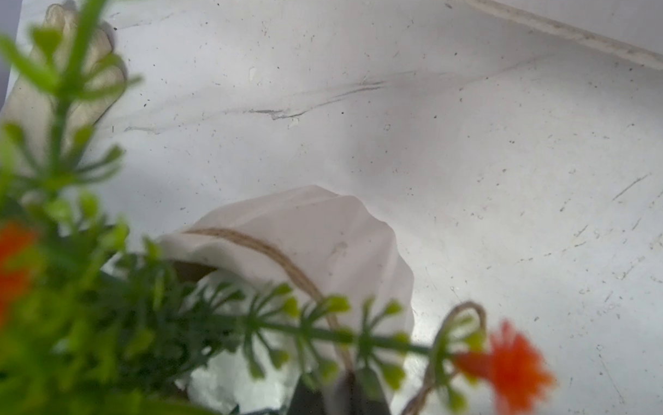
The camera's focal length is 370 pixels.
Who is nearer to the camera, the spot at pixel (645,31) or the spot at pixel (635,297)? -> The spot at pixel (645,31).
How far is the spot at pixel (112,53) located from the spot at pixel (630,264)? Measure in inches. -> 17.5 inches.
Please give distance of the spot at pixel (568,131) from the spot at pixel (607,163). Measure in inches. -> 1.0 inches.
